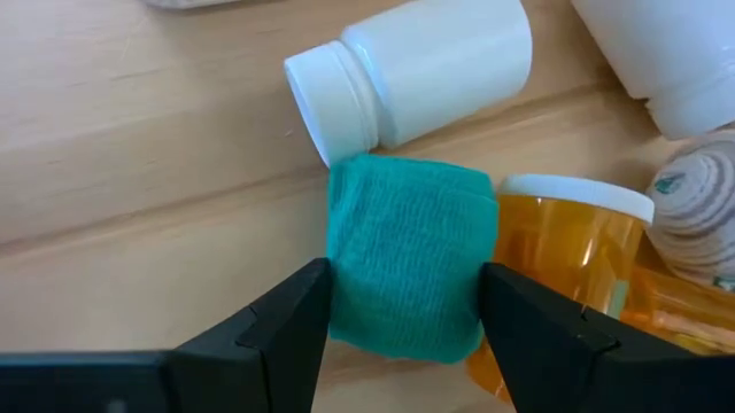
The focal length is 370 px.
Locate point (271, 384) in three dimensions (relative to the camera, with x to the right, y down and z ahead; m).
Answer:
(-0.016, 0.029, 0.061)

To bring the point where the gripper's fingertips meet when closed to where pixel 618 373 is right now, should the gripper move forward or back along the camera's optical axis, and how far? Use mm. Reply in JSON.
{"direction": "back", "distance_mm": 56}

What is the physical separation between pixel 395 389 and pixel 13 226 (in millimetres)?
145

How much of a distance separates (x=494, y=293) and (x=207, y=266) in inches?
3.80

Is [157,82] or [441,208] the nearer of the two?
[441,208]

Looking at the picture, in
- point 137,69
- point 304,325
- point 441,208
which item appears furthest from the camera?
point 137,69

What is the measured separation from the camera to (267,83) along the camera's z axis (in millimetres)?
137

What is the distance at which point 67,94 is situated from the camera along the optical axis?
131mm

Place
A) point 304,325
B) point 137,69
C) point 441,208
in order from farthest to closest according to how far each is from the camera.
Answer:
point 137,69, point 441,208, point 304,325

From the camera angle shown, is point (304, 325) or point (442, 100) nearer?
point (304, 325)

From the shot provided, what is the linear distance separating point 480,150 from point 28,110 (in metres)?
0.16

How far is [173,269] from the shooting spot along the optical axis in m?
0.13

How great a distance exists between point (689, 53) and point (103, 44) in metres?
0.20

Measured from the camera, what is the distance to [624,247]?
109 millimetres

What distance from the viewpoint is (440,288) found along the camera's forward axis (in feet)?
0.33

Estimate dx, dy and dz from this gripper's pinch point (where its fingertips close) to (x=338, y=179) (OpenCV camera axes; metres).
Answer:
(-0.020, -0.028, 0.001)

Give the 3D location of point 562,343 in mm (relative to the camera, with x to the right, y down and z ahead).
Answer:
(35, 24, 67)

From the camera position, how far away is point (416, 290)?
101 mm

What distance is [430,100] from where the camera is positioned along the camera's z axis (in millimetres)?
116

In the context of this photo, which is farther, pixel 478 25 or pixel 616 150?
pixel 616 150

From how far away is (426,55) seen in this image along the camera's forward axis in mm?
111

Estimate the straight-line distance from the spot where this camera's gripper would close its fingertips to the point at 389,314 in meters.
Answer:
0.01

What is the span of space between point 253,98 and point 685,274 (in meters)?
0.17

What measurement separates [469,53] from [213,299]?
0.12m

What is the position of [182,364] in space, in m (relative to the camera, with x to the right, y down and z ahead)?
(-0.019, 0.015, 0.037)

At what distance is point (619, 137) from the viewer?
0.15m

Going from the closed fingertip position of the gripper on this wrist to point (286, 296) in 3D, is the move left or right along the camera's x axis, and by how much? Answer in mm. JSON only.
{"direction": "left", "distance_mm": 28}
